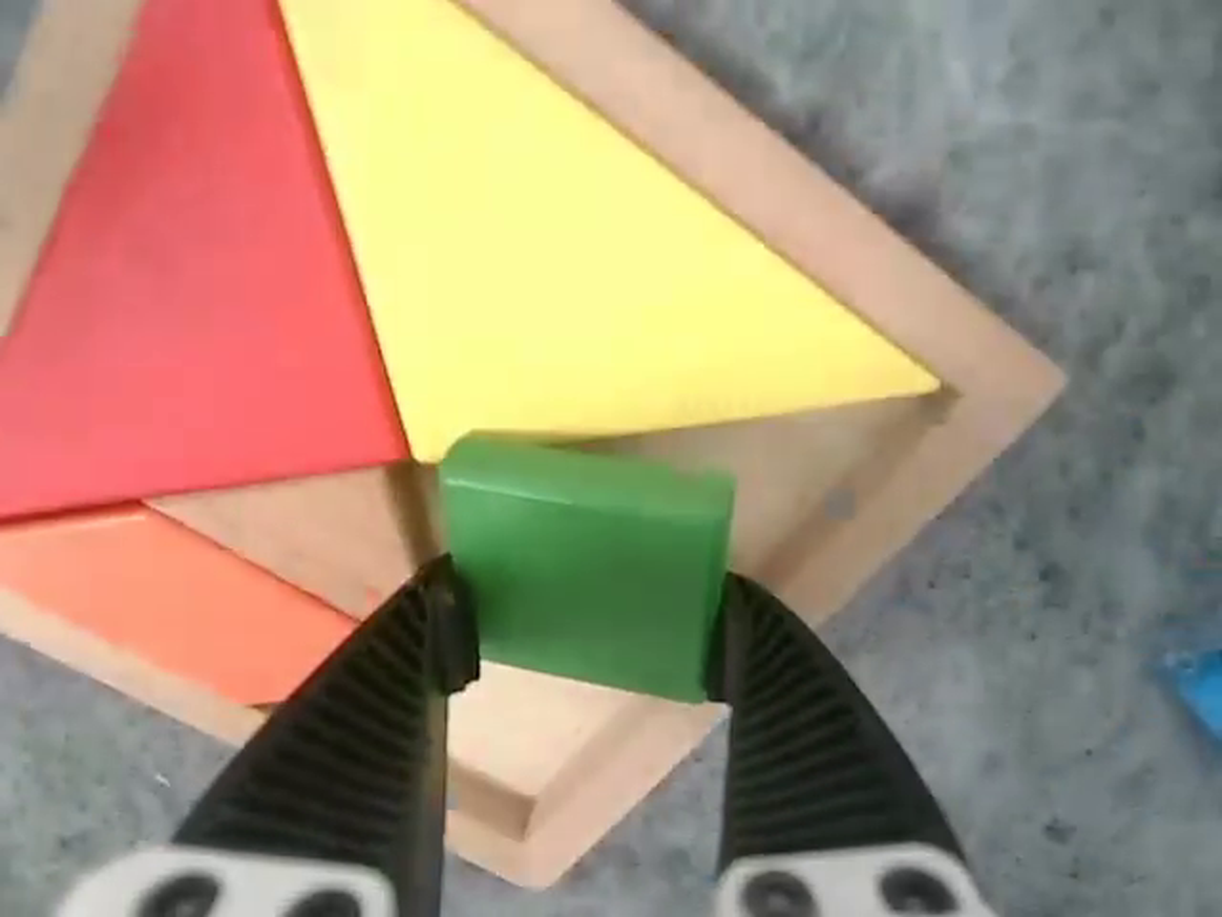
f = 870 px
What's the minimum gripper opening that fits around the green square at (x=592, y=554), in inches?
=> Approximately 1.3 inches.
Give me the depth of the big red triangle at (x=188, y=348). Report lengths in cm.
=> The big red triangle at (x=188, y=348) sits about 10.8 centimeters away.
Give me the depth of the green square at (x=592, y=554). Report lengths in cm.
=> Roughly 10.4 centimeters from the viewpoint.
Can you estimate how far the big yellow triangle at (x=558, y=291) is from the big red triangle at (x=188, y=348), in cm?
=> About 4.7 centimeters, straight-line.
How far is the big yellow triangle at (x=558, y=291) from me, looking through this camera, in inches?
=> That's 4.1 inches.
